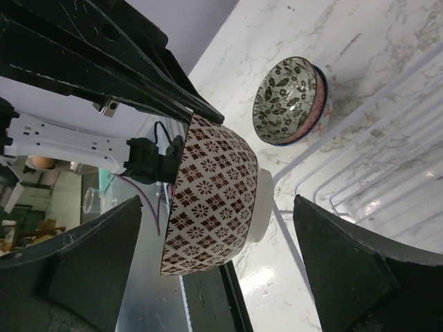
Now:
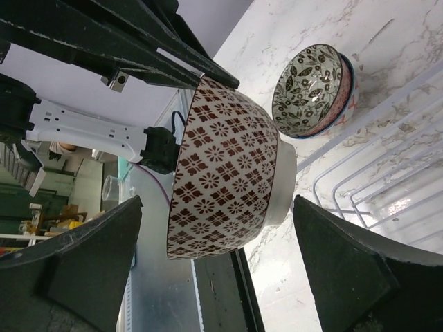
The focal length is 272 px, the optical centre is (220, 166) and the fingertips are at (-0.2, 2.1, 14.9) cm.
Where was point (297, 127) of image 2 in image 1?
[277, 135]
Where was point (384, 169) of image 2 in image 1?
[359, 172]
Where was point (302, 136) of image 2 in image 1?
[283, 143]
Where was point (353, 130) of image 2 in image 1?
[329, 137]
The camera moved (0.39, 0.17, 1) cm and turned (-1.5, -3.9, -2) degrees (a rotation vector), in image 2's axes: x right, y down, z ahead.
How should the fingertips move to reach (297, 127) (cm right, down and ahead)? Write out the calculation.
Same point in image 1: (277, 135)
Lens distortion: small
Corrected for the turn = (277, 135) rotated by (1.5, 3.9, 2) degrees = (298, 130)
Parallax in y = 130 - 127 = 3 px, too small to triangulate
Depth ≈ 36.8 cm
Right of the camera = (x - centre x) × depth / focal length = (297 - 220) × 36.8 / 272 = 10.4 cm
Down from the camera = (y - centre y) × depth / focal length = (127 - 166) × 36.8 / 272 = -5.3 cm
Offset = (right, down, depth) - fingertips = (10.4, -5.3, 36.8) - (-0.2, 2.1, 14.9) = (10.6, -7.4, 21.9) cm
Between the fingers? no
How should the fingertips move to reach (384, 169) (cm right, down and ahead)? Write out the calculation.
Same point in image 1: (359, 172)
Lens distortion: small
Corrected for the turn = (359, 172) rotated by (1.5, 3.9, 2) degrees = (383, 170)
Parallax in x = 383 - 384 = -1 px, too small to triangulate
Depth ≈ 31.0 cm
Right of the camera ≈ 19.0 cm
Down from the camera ≈ 0.3 cm
Offset = (right, down, depth) - fingertips = (19.0, 0.3, 31.0) - (-0.2, 2.1, 14.9) = (19.2, -1.8, 16.1) cm
Between the fingers? no
